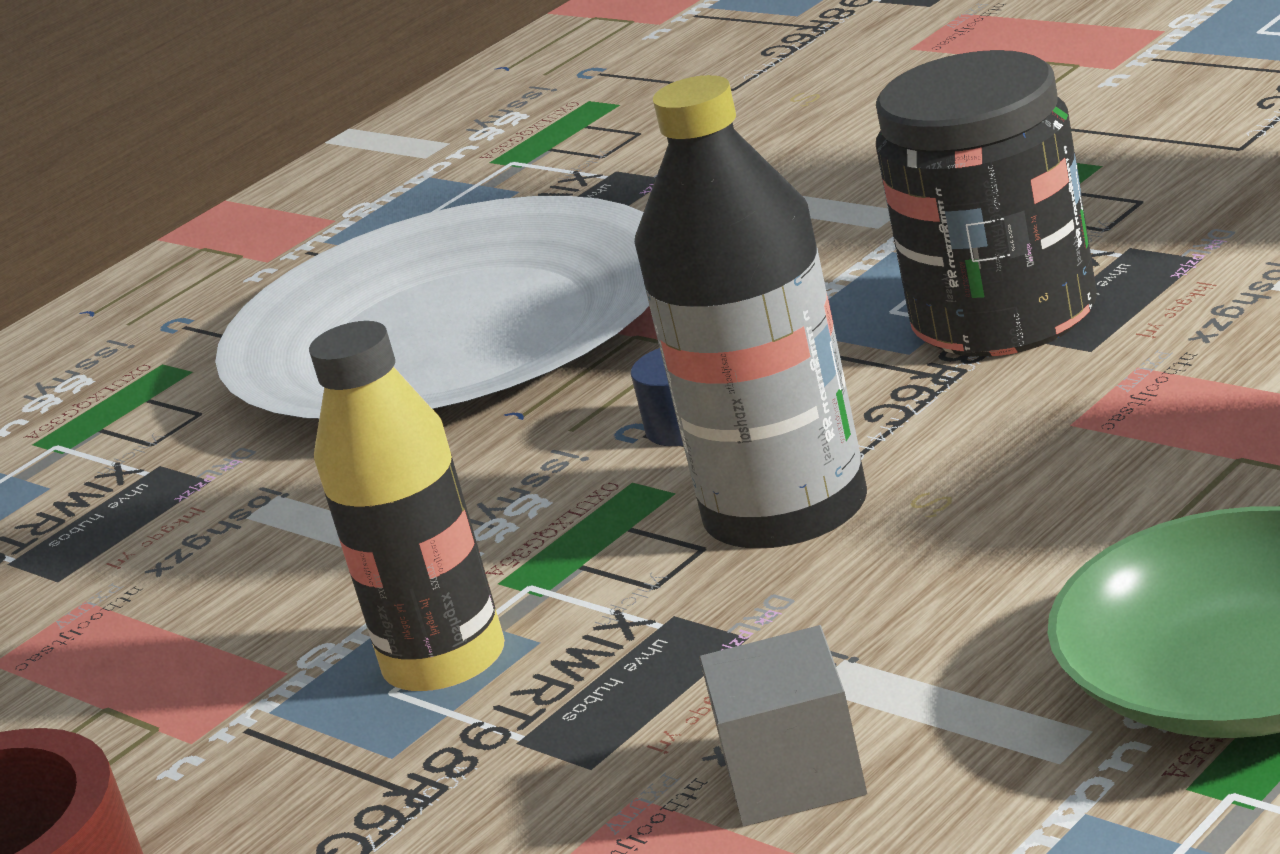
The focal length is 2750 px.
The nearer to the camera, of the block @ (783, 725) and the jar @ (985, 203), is the block.
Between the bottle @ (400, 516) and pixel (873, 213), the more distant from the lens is pixel (873, 213).
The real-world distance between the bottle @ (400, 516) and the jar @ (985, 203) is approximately 30.1 cm.
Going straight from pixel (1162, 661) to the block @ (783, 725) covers 14.3 cm.
